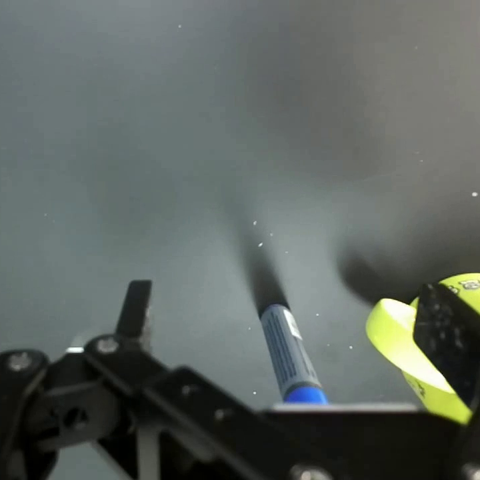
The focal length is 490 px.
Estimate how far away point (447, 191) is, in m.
0.271
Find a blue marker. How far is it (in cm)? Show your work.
Location: (301, 391)
Edge pixels: (272, 364), (305, 351)
Span in the image = √((305 − 272)² + (364 − 351)²) = 35 px
Actual span ≈ 1.6 cm
Distance from the camera = focal length × actual span ÷ span in the image = 490 × 1.6 ÷ 35 = 22.4 cm
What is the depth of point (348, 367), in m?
0.300
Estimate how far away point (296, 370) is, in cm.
21.7
